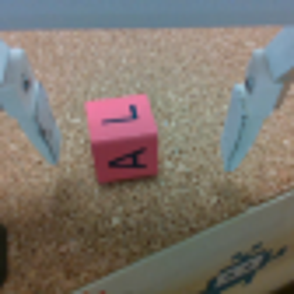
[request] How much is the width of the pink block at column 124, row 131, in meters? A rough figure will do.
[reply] I'd estimate 0.03 m.
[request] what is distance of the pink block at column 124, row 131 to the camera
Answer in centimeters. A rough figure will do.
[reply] The depth is 19 cm.
